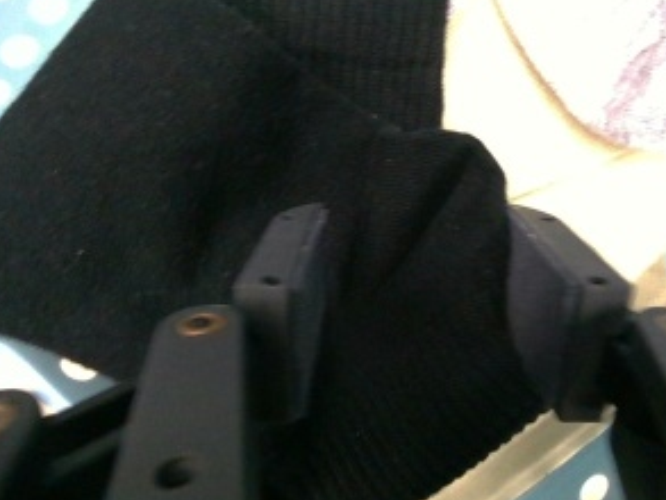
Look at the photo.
Operator: How far into the scene is the black sock seen at (242, 187), counting from the camera? Report lengths in centimeters. Answer in JSON.
Robot: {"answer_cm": 11.2}
Operator: Need to know the nearer one: the surface at (278, 92) or the surface at (621, 394). Answer in JSON.
Robot: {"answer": "surface at (621, 394)"}
Operator: Does the camera see the surface at (558, 201) at a greater distance than the surface at (135, 69)? Answer in JSON.
Robot: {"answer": true}
